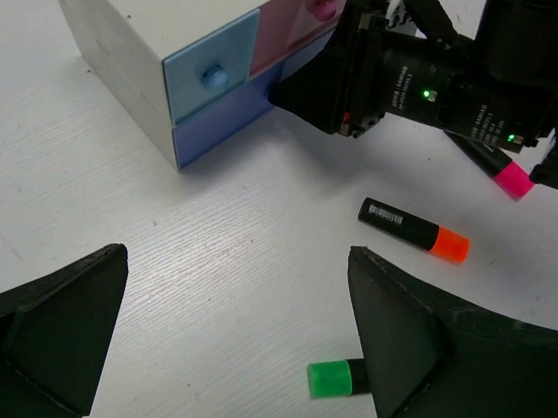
gripper advance to level with the light blue drawer at (207, 70)	0.16 metres
L/R of the green cap w.r.t. gripper	right
lateral correction for the light blue drawer at (207, 70)	left
